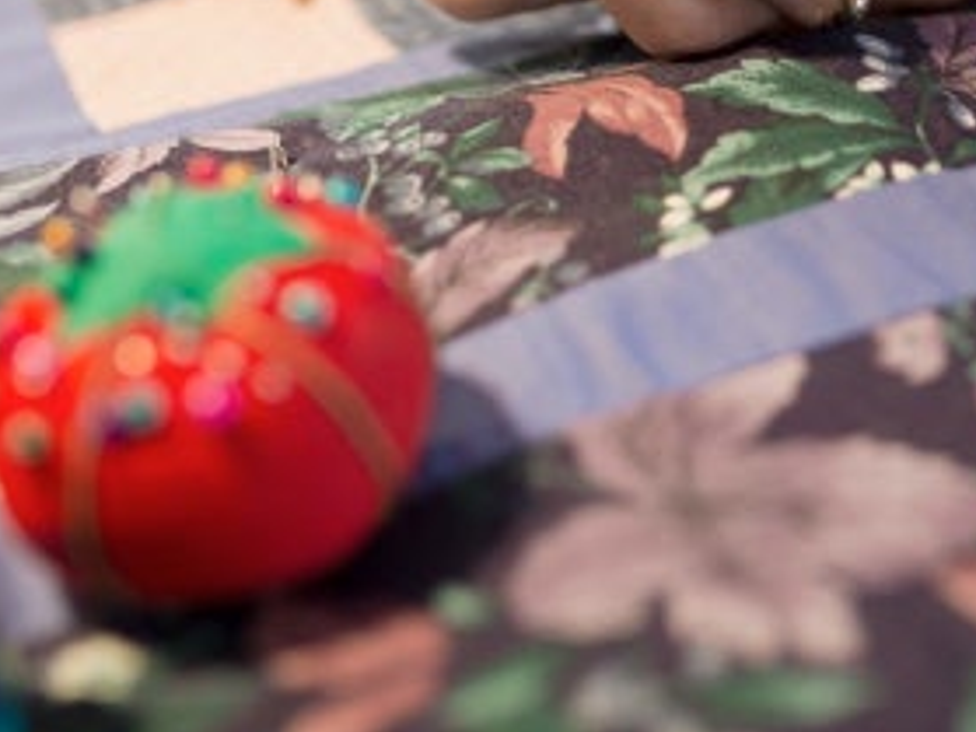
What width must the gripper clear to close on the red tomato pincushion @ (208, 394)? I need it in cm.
5.7 cm

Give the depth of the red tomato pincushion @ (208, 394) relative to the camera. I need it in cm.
41.2 cm

